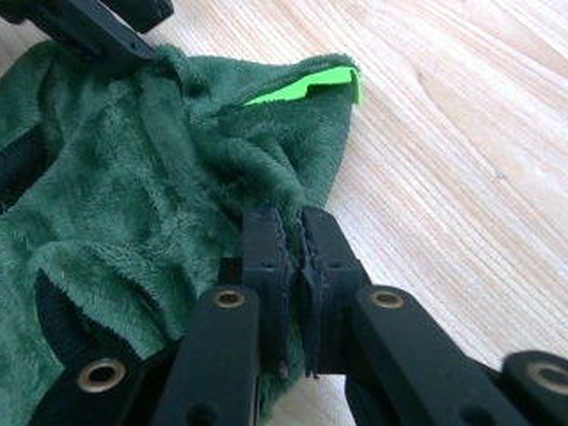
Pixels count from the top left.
From this vantage point, how far off is pixel <18, 29>? (in inches) 7 inches.
For this image, is pixel <522, 293> less than 9 inches away from the camera? (Y/N) Y.
Checking: how far is pixel <210, 23> from my camera right now? (in inches) 7 inches.
Quick one: pixel <331, 29> nearer the lens than pixel <220, 331>? (Y/N) N.
Pixel <457, 190> — depth? (in inches) 6 inches.
I want to know how far pixel <382, 181> is from the camera. (in inches) 6 inches.
